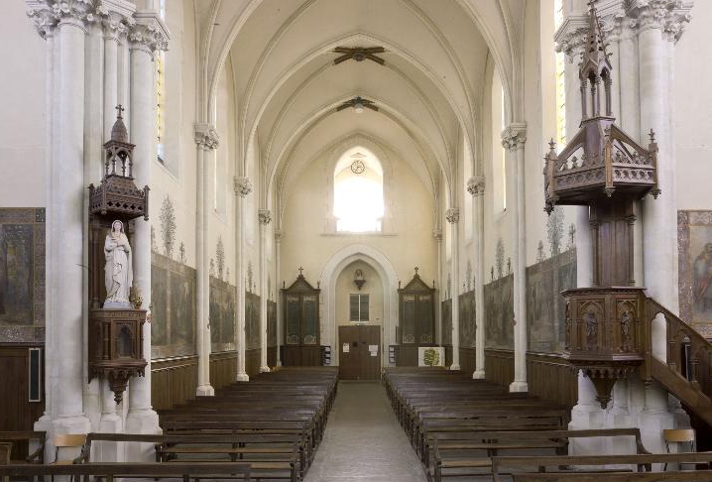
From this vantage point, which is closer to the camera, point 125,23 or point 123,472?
point 123,472

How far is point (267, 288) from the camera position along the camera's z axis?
31618 millimetres

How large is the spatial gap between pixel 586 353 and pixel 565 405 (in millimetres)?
4900

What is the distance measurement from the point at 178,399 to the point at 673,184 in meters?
10.7

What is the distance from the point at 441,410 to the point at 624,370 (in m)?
4.30

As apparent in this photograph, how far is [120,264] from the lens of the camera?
11.4 meters

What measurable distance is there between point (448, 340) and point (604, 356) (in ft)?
77.1

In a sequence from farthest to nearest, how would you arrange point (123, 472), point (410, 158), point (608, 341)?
point (410, 158) → point (608, 341) → point (123, 472)

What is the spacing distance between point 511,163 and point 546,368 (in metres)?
5.12

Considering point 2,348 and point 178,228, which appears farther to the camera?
point 178,228

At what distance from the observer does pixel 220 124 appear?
2290cm

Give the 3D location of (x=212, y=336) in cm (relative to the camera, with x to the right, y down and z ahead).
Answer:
(-359, 240, 2073)

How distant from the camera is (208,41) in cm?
1909

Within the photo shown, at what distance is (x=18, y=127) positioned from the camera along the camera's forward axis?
12155 millimetres

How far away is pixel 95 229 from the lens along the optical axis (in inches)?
450

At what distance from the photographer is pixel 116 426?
11467 millimetres

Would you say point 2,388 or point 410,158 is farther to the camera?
point 410,158

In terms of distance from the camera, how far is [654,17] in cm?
1129

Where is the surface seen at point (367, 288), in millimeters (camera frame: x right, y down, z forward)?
(519, 2142, 37587)

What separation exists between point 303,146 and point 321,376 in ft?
43.8

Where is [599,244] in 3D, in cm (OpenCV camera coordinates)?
(338, 5, 1146)

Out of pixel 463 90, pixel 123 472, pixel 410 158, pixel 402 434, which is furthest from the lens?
pixel 410 158

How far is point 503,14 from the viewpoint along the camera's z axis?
18891 millimetres
